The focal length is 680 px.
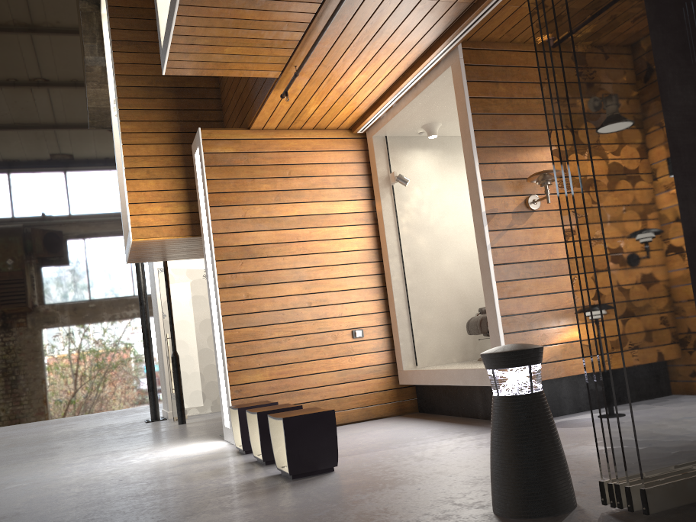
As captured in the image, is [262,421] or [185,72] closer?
[262,421]

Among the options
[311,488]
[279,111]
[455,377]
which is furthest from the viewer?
[279,111]

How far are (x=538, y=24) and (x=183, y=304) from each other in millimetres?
8500

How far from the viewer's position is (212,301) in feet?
22.4

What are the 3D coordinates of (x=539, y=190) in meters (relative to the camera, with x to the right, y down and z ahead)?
(1.55, -0.57, 5.46)

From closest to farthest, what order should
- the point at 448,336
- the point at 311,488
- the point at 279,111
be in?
the point at 311,488 < the point at 279,111 < the point at 448,336

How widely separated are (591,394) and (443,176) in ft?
16.0

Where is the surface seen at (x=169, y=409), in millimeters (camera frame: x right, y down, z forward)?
(-2847, 2363, 10707)

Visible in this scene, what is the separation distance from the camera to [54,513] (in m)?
4.09

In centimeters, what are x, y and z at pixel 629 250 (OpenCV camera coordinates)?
(108, -4, 257)

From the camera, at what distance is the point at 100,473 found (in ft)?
18.2

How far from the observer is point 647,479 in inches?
95.9

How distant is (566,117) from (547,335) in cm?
286

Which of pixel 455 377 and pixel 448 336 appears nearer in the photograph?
pixel 455 377

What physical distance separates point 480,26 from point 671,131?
280 cm

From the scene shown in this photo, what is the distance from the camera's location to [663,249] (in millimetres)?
2630

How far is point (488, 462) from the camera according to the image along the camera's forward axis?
391 cm

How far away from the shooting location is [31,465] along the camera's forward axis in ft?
22.1

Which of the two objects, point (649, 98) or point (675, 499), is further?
point (649, 98)

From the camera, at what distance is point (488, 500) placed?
3027mm

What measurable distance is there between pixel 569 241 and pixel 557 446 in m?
0.84

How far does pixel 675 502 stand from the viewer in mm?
2454

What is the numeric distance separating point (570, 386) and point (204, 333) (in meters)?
6.71
